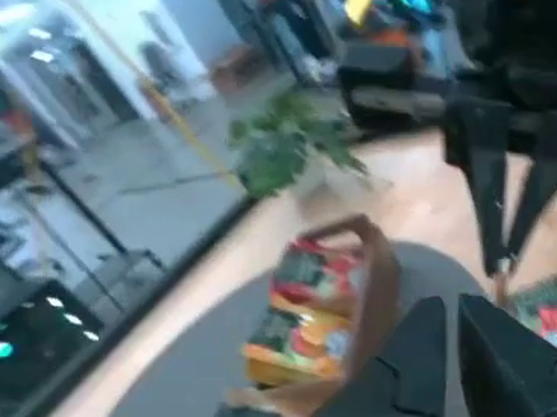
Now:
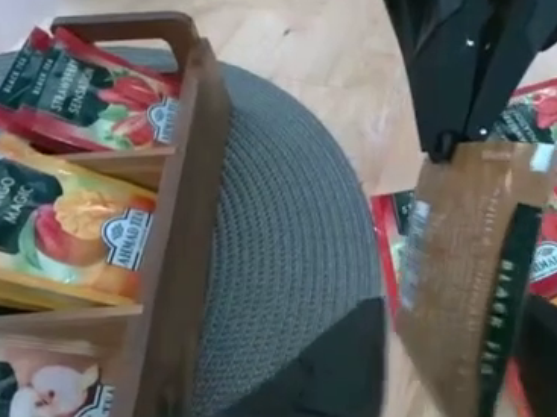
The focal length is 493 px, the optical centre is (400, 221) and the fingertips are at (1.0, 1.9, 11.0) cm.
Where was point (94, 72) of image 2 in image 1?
[317, 258]
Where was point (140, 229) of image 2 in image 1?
[342, 338]
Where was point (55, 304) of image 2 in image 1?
[300, 378]
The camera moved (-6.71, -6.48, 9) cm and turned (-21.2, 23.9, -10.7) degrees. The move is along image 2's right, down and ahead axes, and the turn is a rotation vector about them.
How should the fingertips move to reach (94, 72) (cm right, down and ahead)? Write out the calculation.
In image 1: (317, 258)
Lens distortion: small
Corrected for the turn = (317, 258) rotated by (21.2, -23.9, 10.7) degrees = (74, 15)
Disparity in y = 15 - 72 = -57 px
Pixels from centre = 15 - 221 = -206 px
Depth = (focal length * move down - pixels from centre * move ahead) / disparity = (493 * (-6.48) - (-206) * 9) / (-57) = (-3194.64 - (-1854)) / (-57) = -1340.64 / (-57) = 23.5 cm
Right of the camera = (x - centre x) * depth / focal length = (94 - 400) * 23.5 / 493 = -14.6 cm
Down from the camera = (y - centre y) * depth / focal length = (72 - 221) * 23.5 / 493 = -7.1 cm
Offset = (right, down, depth) - fingertips = (-14.6, -7.1, 23.5) - (1.0, 1.9, 11.0) = (-15.6, -9.0, 12.5) cm
Between the fingers? no
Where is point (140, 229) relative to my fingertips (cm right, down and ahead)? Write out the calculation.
In image 1: (342, 338)
Lens distortion: small
Corrected for the turn = (342, 338) rotated by (21.2, -23.9, 10.7) degrees = (103, 119)
Disparity in y = 119 - 229 = -110 px
Pixels from centre = 119 - 221 = -102 px
Depth = (focal length * move down - pixels from centre * move ahead) / disparity = (493 * (-6.48) - (-102) * 9) / (-110) = (-3194.64 - (-918)) / (-110) = -2276.64 / (-110) = 20.7 cm
Right of the camera = (x - centre x) * depth / focal length = (140 - 400) * 20.7 / 493 = -10.9 cm
Down from the camera = (y - centre y) * depth / focal length = (229 - 221) * 20.7 / 493 = 0.3 cm
Offset = (right, down, depth) - fingertips = (-10.9, 0.3, 20.7) - (1.0, 1.9, 11.0) = (-11.9, -1.6, 9.7) cm
Between the fingers? no
